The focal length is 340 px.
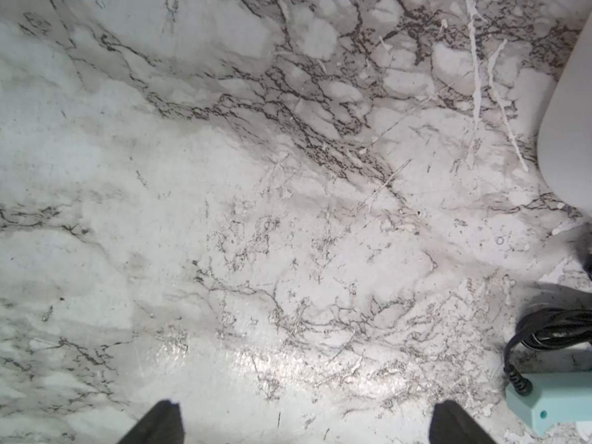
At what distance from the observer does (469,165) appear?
0.218 metres

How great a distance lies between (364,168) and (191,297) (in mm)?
131

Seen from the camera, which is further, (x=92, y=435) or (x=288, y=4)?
(x=92, y=435)

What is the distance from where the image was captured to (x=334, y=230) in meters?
0.215

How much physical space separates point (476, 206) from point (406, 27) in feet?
0.373

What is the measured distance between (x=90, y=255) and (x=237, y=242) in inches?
3.42

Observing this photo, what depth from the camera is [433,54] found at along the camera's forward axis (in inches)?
8.12

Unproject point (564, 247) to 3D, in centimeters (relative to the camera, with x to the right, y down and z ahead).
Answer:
(18.4, 1.6, 23.1)

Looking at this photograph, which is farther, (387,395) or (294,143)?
(387,395)

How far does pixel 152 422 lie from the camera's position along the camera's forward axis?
8.3 centimetres

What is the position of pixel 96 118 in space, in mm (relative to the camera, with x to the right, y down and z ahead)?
(-112, -54, 194)

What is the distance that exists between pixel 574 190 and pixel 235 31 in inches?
8.26

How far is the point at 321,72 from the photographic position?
0.661 feet

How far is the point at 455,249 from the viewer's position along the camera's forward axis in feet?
0.736

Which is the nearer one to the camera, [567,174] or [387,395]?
[567,174]

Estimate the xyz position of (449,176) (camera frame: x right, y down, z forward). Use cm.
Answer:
(9.8, -2.7, 21.7)

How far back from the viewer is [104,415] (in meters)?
0.218

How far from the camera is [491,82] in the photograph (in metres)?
0.212

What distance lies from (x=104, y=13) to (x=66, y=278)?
142mm

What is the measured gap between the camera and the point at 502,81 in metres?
0.212

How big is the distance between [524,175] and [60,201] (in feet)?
0.939
